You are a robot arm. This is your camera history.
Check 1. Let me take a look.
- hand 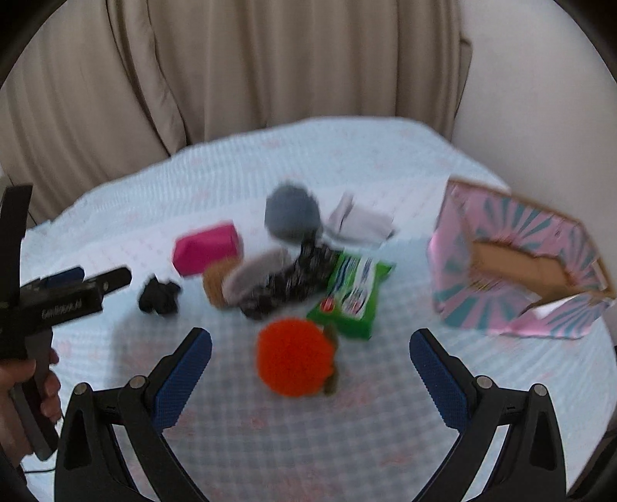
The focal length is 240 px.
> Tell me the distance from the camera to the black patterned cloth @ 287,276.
~27.9 centimetres
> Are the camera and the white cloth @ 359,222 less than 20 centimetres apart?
no
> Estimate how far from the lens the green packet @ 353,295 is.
~25.7 centimetres
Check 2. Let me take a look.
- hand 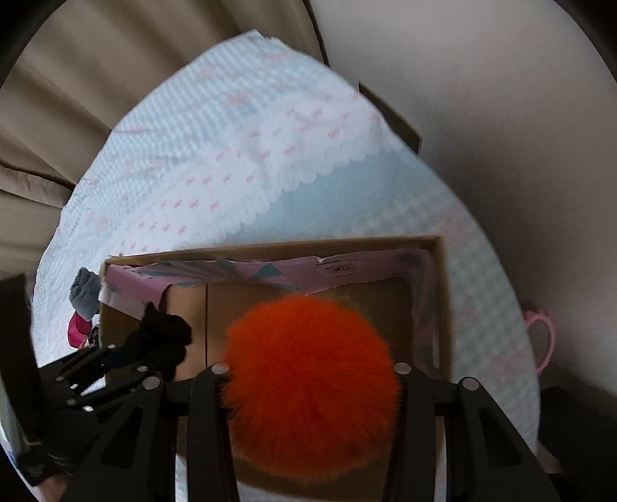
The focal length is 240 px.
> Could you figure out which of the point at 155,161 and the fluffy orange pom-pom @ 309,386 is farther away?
the point at 155,161
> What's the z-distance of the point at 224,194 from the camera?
~28.0 centimetres
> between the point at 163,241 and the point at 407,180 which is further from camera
the point at 163,241
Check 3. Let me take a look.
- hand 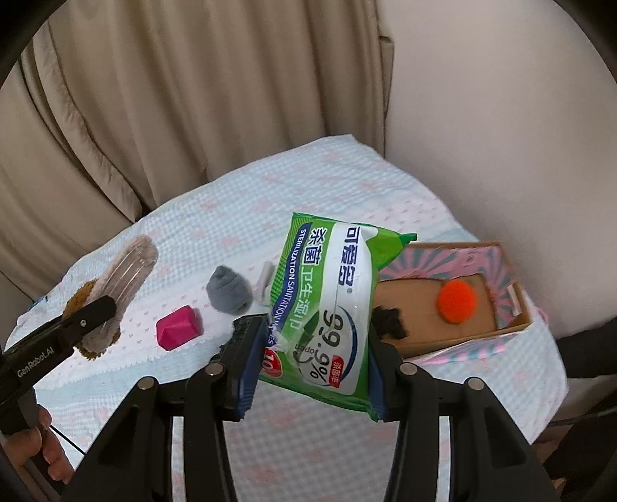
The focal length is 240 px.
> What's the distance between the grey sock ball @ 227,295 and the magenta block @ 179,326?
~12.1 centimetres
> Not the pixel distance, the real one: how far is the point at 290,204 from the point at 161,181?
~51.2 centimetres
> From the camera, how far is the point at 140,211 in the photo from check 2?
~32.7 centimetres
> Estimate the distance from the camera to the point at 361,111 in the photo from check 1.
~72.9 centimetres
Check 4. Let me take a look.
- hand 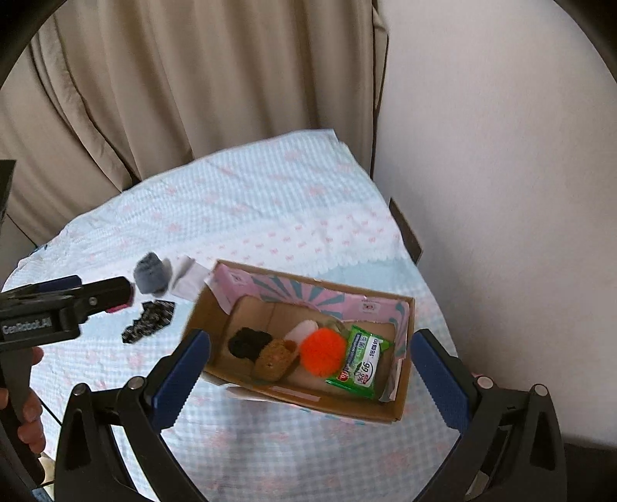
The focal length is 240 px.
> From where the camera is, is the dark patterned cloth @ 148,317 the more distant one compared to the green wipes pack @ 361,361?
yes
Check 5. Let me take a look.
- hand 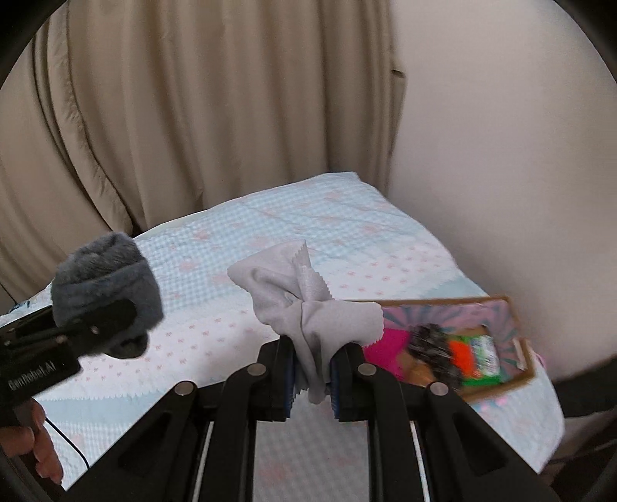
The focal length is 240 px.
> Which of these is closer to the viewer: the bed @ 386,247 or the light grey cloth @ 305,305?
the light grey cloth
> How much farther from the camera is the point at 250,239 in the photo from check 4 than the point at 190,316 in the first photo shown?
23.8 centimetres
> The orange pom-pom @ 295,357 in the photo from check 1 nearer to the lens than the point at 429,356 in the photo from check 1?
no
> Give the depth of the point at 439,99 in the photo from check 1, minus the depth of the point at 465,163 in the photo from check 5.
13.8 centimetres
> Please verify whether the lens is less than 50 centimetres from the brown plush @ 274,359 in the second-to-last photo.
yes
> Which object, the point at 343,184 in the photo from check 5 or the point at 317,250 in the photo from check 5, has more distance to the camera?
the point at 343,184 in the photo from check 5
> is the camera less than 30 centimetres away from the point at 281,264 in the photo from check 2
yes
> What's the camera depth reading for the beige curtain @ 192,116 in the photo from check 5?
~57.5 centimetres
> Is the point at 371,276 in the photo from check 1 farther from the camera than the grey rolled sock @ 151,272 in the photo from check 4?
no
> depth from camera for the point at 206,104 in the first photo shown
~59.0 centimetres
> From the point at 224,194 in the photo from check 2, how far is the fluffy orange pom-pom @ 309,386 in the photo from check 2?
~26.8 centimetres
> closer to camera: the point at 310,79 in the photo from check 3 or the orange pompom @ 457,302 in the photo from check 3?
the orange pompom @ 457,302 in the photo from check 3
